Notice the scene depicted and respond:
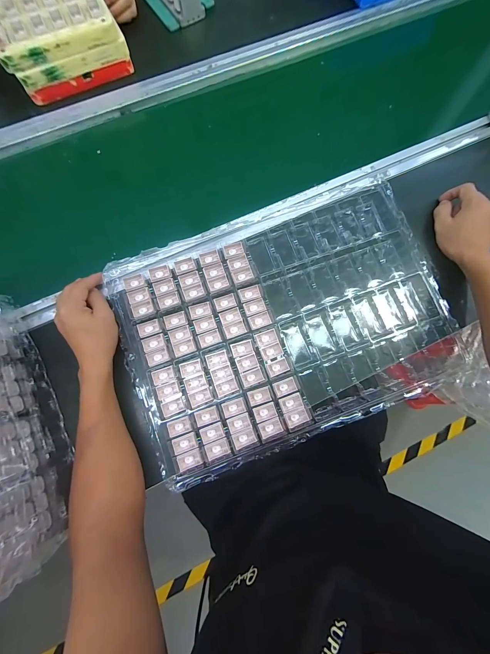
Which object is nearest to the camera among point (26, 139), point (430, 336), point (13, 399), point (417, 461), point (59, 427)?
point (13, 399)

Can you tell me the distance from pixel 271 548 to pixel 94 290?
0.463 m

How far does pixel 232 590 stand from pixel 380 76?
3.399ft

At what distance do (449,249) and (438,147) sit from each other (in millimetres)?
224

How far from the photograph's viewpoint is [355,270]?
1.403ft

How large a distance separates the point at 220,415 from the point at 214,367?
0.072 m

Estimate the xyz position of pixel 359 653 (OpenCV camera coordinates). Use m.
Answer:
(0.077, 0.220, 0.168)

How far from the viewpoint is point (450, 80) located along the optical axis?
3.000 ft

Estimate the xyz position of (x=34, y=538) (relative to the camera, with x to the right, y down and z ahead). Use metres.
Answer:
(-0.238, 0.239, 0.281)

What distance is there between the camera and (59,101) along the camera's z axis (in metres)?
0.481

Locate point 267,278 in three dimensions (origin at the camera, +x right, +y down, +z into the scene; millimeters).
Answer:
(36, -79, 410)

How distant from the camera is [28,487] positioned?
1.007 feet

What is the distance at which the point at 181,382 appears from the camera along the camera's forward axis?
384 millimetres

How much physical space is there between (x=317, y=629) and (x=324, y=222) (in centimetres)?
49.9

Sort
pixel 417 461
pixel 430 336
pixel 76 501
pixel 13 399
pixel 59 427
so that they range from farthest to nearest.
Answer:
pixel 417 461 → pixel 430 336 → pixel 59 427 → pixel 13 399 → pixel 76 501

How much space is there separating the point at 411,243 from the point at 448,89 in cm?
104.0

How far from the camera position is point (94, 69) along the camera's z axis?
46.4 centimetres

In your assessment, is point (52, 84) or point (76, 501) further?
point (52, 84)

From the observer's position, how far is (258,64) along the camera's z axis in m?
0.519

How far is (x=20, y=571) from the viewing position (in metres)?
0.260

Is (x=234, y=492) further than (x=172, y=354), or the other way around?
(x=234, y=492)

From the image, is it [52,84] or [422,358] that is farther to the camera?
[52,84]

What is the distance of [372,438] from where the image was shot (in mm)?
515
